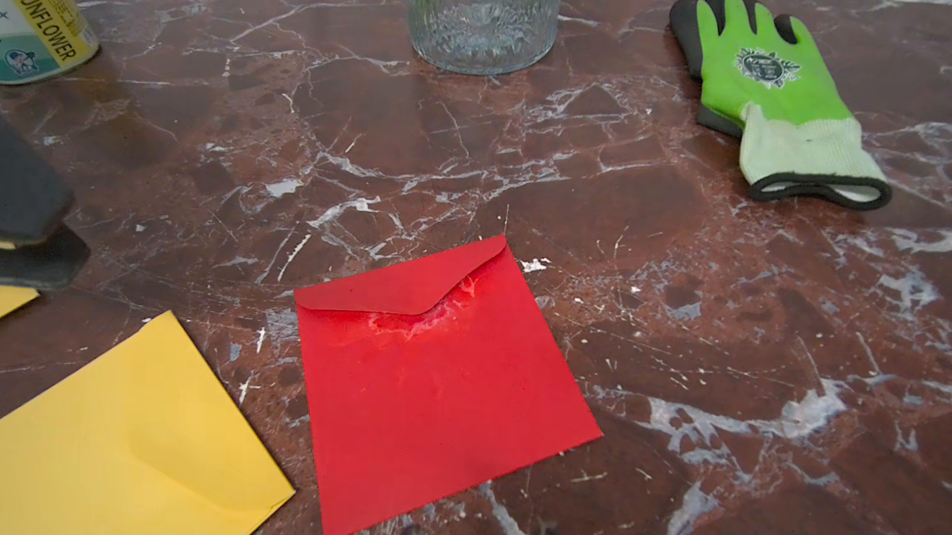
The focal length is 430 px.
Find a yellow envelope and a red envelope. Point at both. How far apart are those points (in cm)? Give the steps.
Yellow envelope: pixel (52, 532), depth ≈ 15.1 cm
Red envelope: pixel (445, 398), depth ≈ 17.8 cm
Offset across the image ≈ 14.2 cm
Depth offset = 17.8 - 15.1 = 2.7 cm
Distance = √(offset across the image² + depth offset²) = √(14.2² + 2.7²) = 14.5 cm
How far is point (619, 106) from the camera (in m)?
0.31
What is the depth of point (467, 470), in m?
0.16
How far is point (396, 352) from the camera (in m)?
0.19
